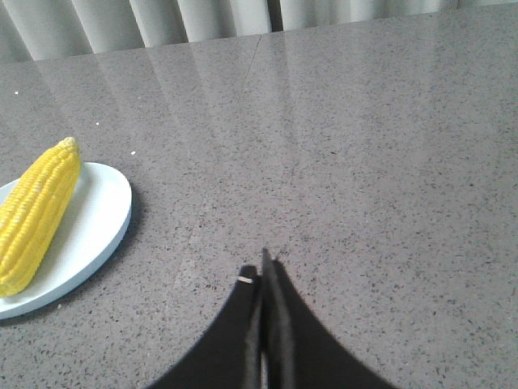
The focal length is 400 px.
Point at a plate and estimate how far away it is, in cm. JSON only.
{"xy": [92, 228], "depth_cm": 37.0}
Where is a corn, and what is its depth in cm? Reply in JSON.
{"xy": [33, 210], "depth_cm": 34.4}
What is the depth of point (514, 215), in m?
0.31
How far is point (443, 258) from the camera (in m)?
0.29
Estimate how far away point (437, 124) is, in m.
0.41
